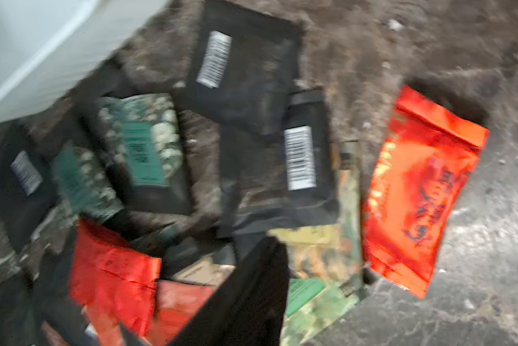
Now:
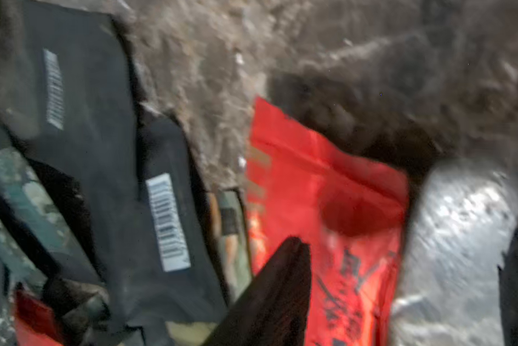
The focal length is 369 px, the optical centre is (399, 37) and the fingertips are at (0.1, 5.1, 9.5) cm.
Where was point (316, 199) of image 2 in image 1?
[432, 142]
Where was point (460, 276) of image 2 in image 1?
[495, 193]
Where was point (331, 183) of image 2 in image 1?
[441, 134]
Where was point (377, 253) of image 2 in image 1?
[461, 172]
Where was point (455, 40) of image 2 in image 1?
[515, 76]
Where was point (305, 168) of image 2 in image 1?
[429, 126]
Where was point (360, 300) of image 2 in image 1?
[446, 197]
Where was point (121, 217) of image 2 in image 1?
[254, 153]
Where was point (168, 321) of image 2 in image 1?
[276, 228]
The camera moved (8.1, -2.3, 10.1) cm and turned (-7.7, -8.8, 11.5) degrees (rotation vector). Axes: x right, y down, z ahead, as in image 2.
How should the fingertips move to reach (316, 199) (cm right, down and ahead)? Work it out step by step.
Same point in image 1: (432, 142)
Lens distortion: small
Corrected for the turn = (432, 142) rotated by (7.7, 8.8, -11.5) degrees = (504, 78)
Disparity in x = 504 - 316 = 188 px
Pixels from centre = 504 - 399 = 105 px
Depth = (focal length * move right - pixels from centre * move ahead) / disparity = (369 * 8.1 - 105 * 10.1) / 188 = (2988.9 - 1060.5) / 188 = 1928.4 / 188 = 10.3 cm
Right of the camera ≈ -2.3 cm
Down from the camera ≈ 4.2 cm
From the fingertips = (right, down, depth) - fingertips = (-2.3, 4.2, 10.3) - (0.1, 5.1, 9.5) = (-2.4, -0.9, 0.8) cm
If I closed now, would that point be between the fingertips? maybe
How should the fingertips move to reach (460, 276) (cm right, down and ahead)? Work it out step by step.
Same point in image 1: (495, 193)
Lens distortion: small
Corrected for the turn = (495, 193) rotated by (7.7, 8.8, -11.5) degrees = (578, 117)
Disparity in y = 117 - 276 = -159 px
Pixels from centre = 117 - 37 = 80 px
Depth = (focal length * move down - pixels from centre * move ahead) / disparity = (369 * (-2.3) - 80 * 10.1) / (-159) = (-848.7 - 808) / (-159) = -1656.7 / (-159) = 10.4 cm
Right of the camera ≈ 1.7 cm
Down from the camera ≈ 6.3 cm
From the fingertips = (right, down, depth) - fingertips = (1.7, 6.3, 10.4) - (0.1, 5.1, 9.5) = (1.6, 1.2, 0.9) cm
If I closed now, would that point be between the fingertips? maybe
